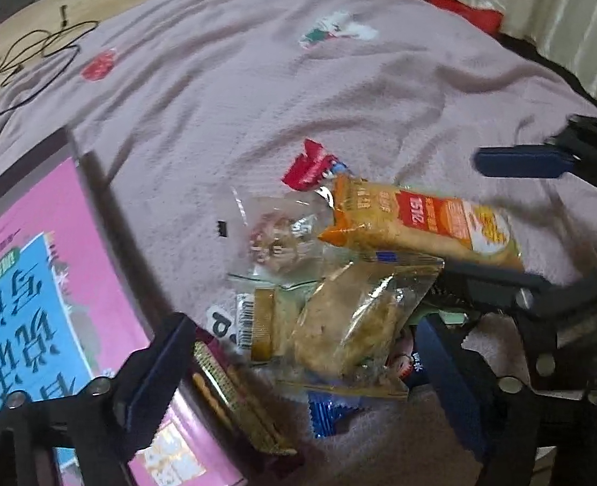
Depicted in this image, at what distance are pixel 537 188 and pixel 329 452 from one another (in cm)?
23.7

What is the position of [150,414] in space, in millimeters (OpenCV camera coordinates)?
(-41, 48, 76)

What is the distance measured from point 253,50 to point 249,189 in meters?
0.190

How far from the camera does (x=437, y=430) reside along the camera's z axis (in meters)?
0.144

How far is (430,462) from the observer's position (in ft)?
0.451

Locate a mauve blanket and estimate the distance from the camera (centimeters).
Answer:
[262, 75], 27.2 centimeters

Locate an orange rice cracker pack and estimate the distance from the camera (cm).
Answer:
[423,225], 13.3 cm

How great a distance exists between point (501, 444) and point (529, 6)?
1.542 meters

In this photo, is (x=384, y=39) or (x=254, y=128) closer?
(x=254, y=128)

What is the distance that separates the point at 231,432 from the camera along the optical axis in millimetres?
131

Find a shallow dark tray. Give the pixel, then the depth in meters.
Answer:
(50, 149), 0.228 meters

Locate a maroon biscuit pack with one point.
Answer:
(230, 392)

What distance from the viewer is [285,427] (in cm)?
15.2

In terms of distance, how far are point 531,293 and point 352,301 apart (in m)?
0.071

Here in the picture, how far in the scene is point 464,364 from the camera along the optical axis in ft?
0.259

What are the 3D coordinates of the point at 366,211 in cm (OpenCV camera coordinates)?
(2.8, -1.3, 13.6)

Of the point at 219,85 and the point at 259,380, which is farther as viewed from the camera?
the point at 219,85

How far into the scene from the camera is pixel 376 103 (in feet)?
0.771

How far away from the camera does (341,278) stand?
135 millimetres

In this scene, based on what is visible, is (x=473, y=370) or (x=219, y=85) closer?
(x=473, y=370)

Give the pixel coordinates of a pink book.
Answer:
(21, 302)

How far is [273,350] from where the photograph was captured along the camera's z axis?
154 millimetres

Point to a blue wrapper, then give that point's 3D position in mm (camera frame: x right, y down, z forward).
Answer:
[332,414], at (15, 81, 140)
